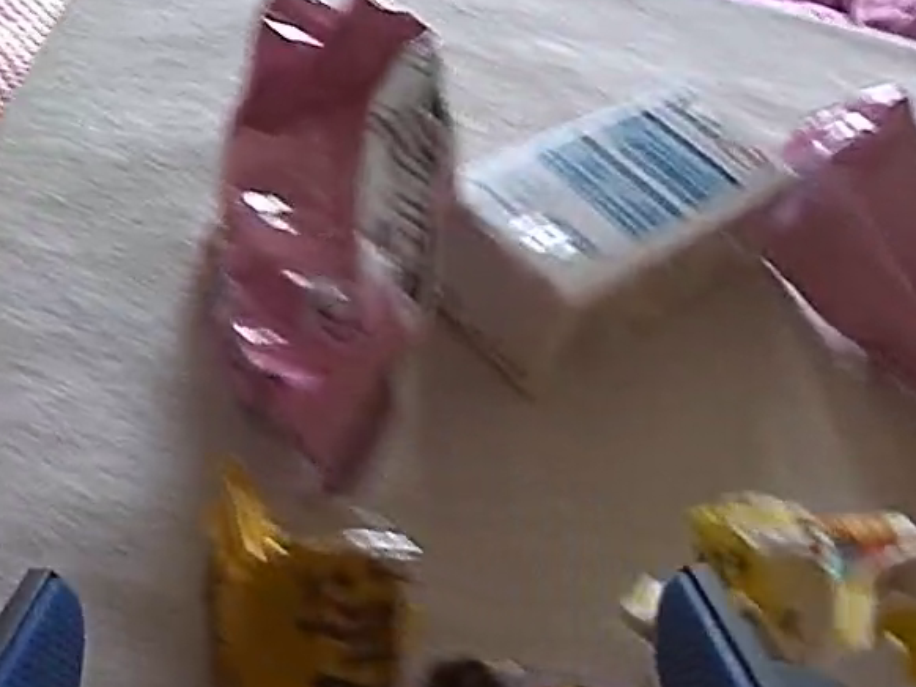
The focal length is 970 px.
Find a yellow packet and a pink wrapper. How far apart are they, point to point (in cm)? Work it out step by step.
Yellow packet: at (306, 620), depth ≈ 15.9 cm
Pink wrapper: at (342, 128), depth ≈ 22.9 cm
Difference across the image ≈ 9.7 cm
Depth difference = 22.9 - 15.9 = 7.0 cm
Straight-line distance = √(difference across the image² + depth difference²) = √(9.7² + 7.0²) = 12.0 cm
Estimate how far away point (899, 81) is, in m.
0.405
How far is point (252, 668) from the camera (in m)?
0.164
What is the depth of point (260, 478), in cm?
21.9
